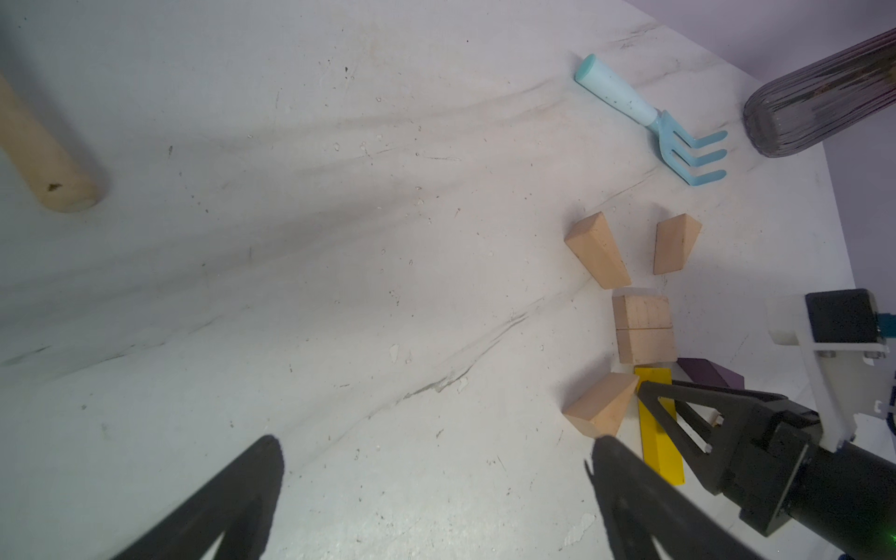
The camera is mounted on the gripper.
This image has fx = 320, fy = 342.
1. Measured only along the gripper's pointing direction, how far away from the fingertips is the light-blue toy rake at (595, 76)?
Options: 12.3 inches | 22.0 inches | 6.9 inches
12.3 inches
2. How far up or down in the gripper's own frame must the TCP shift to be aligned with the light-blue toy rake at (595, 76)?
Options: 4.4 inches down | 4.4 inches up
4.4 inches up
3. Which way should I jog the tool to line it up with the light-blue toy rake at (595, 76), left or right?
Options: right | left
right
